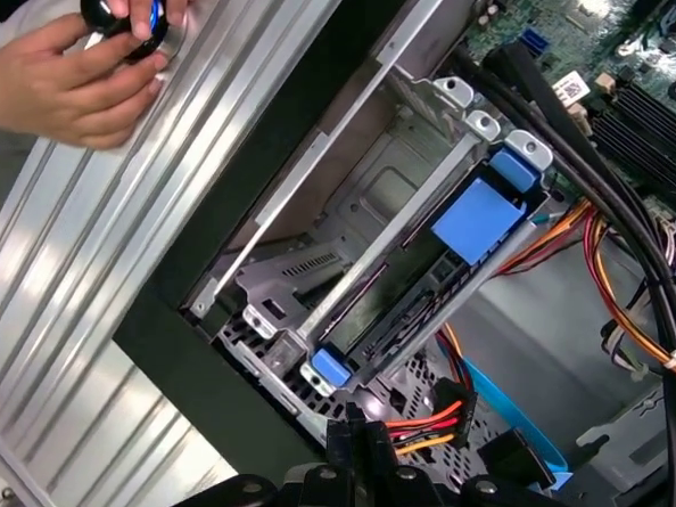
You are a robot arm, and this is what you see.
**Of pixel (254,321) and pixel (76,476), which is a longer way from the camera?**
Pixel (76,476).

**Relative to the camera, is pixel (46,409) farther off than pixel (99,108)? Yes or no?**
Yes.

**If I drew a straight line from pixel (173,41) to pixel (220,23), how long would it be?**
4.2 centimeters.

